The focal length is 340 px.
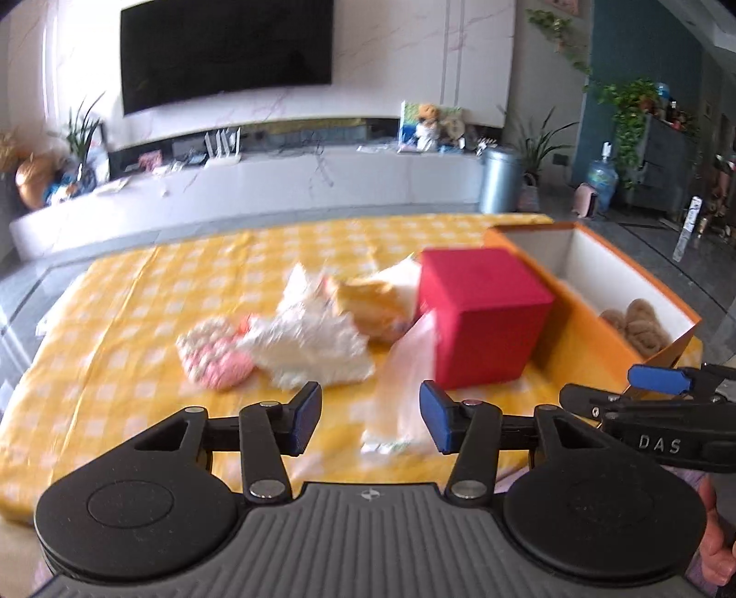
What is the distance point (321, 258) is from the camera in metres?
0.589

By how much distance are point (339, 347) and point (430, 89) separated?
1.988 m

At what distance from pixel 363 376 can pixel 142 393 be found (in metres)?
0.267

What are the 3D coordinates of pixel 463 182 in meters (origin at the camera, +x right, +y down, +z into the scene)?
(0.560, -0.751, 1.915)

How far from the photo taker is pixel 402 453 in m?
0.308

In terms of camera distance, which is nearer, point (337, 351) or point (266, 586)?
point (266, 586)

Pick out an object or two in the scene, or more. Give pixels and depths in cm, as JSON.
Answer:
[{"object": "metal bin", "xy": [499, 180], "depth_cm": 173.9}, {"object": "thin pinkish plastic bag", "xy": [405, 368], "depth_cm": 36.4}, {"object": "red cube box", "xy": [483, 318], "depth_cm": 30.5}, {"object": "orange box", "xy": [584, 331], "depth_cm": 31.0}, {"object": "yellow bagged sponge", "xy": [373, 304], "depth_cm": 38.5}]

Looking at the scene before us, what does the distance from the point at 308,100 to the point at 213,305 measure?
5.403 ft

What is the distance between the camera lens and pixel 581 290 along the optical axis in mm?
521

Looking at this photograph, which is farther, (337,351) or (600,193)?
(600,193)

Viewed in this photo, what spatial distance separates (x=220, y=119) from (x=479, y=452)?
205.7 cm

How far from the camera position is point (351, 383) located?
375mm

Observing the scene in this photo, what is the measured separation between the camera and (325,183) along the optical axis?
1.736 meters

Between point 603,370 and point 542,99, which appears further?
point 542,99

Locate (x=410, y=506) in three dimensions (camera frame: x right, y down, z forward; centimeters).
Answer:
(0.7, 3.7, 5.6)

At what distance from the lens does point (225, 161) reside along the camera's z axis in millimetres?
1567

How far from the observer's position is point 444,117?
1.813 meters

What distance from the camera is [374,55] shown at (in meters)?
1.548
